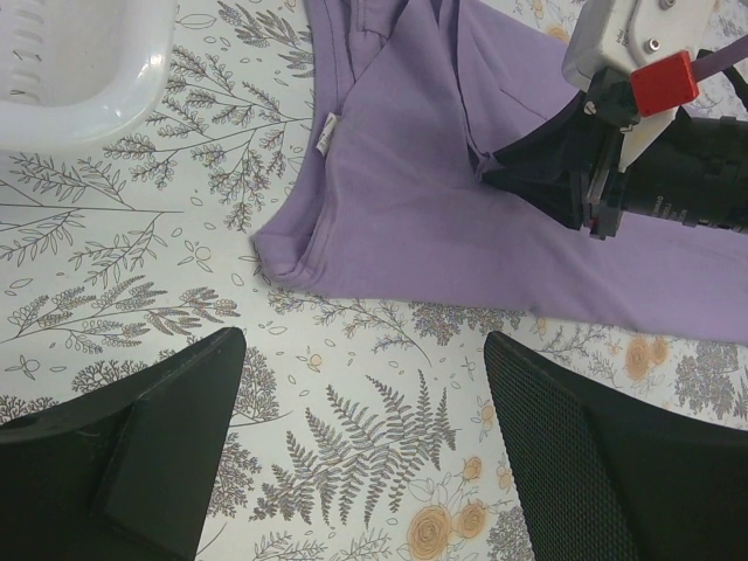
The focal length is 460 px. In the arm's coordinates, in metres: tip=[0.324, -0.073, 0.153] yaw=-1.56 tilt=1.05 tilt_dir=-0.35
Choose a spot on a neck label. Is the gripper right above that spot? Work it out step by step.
Neck label: pixel (327, 132)
Spot straight below the gripper: (240, 329)
Offset right in the picture ≈ 0.050 m
Offset up in the picture ≈ 0.124 m
Picture right, in the arm's axes = (cos(yaw), sin(yaw)) = (cos(-1.56), sin(-1.56)) = (0.011, -1.000)
Picture up, in the arm's axes = (-sin(yaw), cos(yaw)) = (1.000, 0.011)
Move = offset right × picture right + offset up × picture up = 0.050 × (0.011, -1.000) + 0.124 × (1.000, 0.011) = (0.125, -0.049) m
Target = tip + move = (0.324, -0.073) + (0.125, -0.049) = (0.449, -0.122) m
Length of the move = √(0.125² + (-0.049)²) = 0.134 m
Lined up (within 0.02 m)? 0.134 ≥ 0.02, so no
